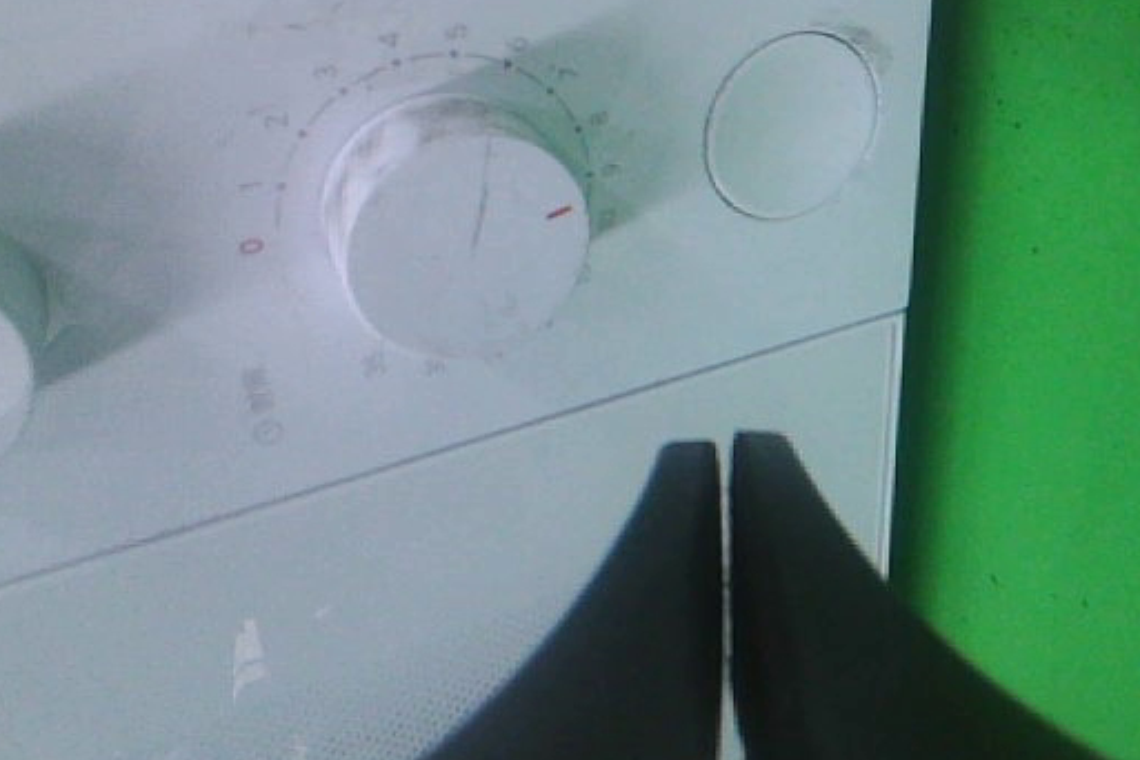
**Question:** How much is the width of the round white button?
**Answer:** The round white button has a width of 3.4cm.

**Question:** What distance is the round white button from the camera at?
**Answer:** In this image, the depth of the round white button is roughly 19.2cm.

